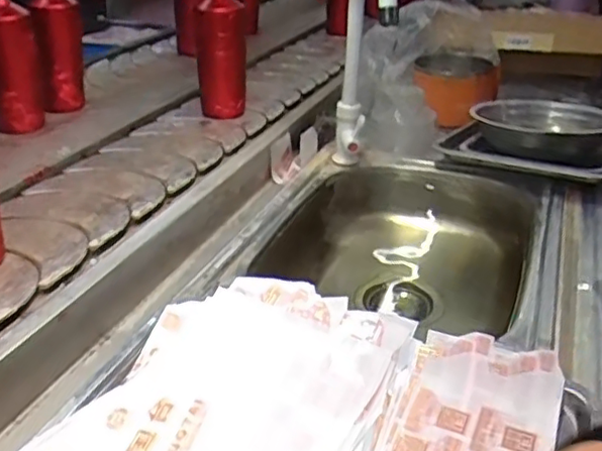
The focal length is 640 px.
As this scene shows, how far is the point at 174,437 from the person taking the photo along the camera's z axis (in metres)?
0.486

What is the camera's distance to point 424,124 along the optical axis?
1.059 metres

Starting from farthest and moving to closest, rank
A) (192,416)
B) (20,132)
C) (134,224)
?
1. (20,132)
2. (134,224)
3. (192,416)

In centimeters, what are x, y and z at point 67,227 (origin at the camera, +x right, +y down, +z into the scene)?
(-27.7, 0.2, 74.5)

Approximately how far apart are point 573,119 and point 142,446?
0.922 meters

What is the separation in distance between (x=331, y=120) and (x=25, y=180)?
1.609ft

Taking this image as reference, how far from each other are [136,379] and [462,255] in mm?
478

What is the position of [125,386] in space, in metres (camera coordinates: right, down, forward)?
(-0.147, 0.135, 0.532)

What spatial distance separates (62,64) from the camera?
105.7cm

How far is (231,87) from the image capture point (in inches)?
42.00

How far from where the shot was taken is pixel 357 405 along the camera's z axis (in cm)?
52.8

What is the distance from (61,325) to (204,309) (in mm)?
133

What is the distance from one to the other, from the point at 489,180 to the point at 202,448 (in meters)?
0.640

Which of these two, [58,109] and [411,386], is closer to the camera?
[411,386]

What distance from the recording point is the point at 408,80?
1.156m

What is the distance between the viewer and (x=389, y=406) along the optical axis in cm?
51.3

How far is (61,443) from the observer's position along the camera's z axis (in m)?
0.470

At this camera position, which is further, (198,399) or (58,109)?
(58,109)

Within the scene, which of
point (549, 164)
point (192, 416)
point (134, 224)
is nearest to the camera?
point (192, 416)

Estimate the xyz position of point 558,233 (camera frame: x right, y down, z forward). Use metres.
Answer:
(0.322, 0.010, 0.813)

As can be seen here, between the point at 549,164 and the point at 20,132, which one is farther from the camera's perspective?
the point at 20,132

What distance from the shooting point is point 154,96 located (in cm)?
115.1

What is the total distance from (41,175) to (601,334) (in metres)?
0.689
